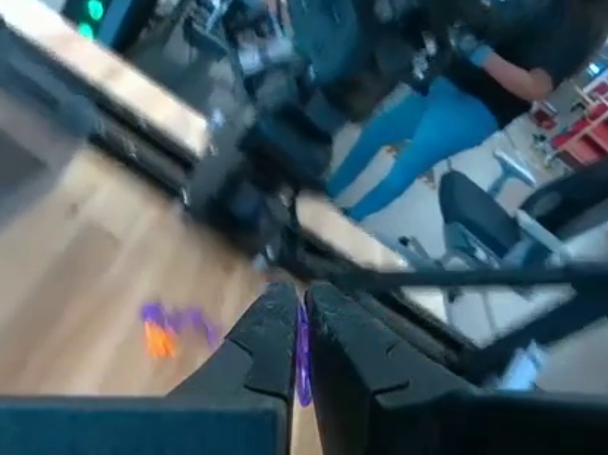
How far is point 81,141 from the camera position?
1.542 feet

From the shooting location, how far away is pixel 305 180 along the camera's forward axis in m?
0.471

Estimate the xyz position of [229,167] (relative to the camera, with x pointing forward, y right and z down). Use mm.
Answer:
(501, -81, -64)

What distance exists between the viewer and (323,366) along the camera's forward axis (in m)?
0.083

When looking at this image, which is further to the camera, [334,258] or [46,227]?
[334,258]

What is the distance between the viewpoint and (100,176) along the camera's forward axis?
459mm

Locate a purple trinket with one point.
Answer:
[301,356]

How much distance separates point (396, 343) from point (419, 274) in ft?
1.577

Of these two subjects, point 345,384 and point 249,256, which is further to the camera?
point 249,256

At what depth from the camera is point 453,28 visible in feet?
0.951

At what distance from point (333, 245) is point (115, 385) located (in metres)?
0.353

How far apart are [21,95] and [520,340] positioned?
61.4 centimetres

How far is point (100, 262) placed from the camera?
0.396 m

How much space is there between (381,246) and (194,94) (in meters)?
1.753

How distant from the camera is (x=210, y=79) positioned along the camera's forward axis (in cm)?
240.8

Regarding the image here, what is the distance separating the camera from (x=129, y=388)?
0.343m

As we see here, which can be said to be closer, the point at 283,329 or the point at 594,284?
the point at 283,329

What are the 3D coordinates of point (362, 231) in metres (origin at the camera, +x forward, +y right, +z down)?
(0.729, 0.086, 0.006)
